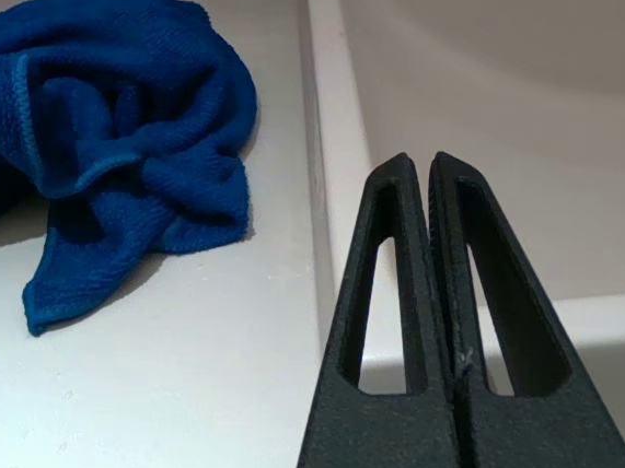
Of the two, the surface at column 358, row 2 and the blue towel at column 51, row 135, which one is farther back? Answer in a sentence.

The farther one is the surface at column 358, row 2.

Of the two, the sink basin at column 588, row 82 and the surface at column 565, row 176, which one is farther back? Answer in a sentence.

The farther one is the sink basin at column 588, row 82.

Of the two, the surface at column 189, row 137 and the surface at column 3, row 155, which one is farther back? Answer in a sentence.

The farther one is the surface at column 189, row 137.

Of the two, the surface at column 70, row 436 and the surface at column 146, row 143, which one is farther back? Answer in a sentence.

The farther one is the surface at column 146, row 143.

Between the blue towel at column 51, row 135 and the sink basin at column 588, row 82, what's the distance? Answer in a sentence.

My estimate is 353 millimetres.

From this vantage point, how far off is the surface at column 220, row 315? Answer in a sentence.

I'd say 244 millimetres.

